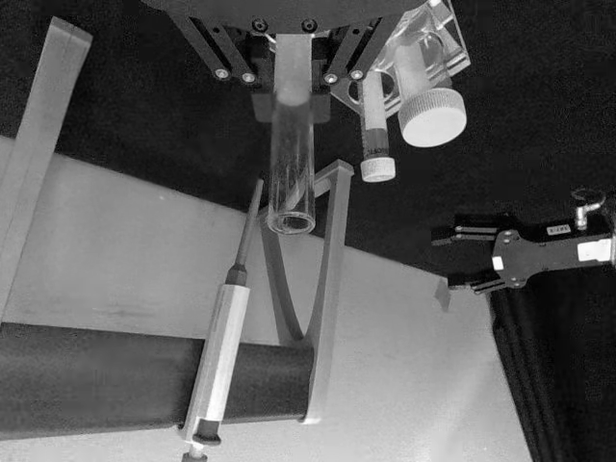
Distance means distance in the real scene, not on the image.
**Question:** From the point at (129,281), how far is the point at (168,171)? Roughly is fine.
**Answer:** about 132 mm

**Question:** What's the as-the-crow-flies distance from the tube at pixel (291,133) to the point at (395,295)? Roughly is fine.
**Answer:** about 633 mm

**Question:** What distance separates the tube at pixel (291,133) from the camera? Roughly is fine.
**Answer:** about 137 mm

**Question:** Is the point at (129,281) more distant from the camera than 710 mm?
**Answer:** no

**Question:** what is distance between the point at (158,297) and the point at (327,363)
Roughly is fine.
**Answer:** about 202 mm

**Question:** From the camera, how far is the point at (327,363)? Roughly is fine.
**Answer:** about 385 mm

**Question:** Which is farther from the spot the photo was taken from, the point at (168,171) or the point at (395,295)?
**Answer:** the point at (395,295)

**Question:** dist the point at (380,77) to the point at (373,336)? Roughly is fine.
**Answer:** about 491 mm

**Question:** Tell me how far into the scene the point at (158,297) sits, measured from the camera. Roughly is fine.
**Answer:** about 425 mm

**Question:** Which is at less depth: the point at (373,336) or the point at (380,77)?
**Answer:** the point at (380,77)

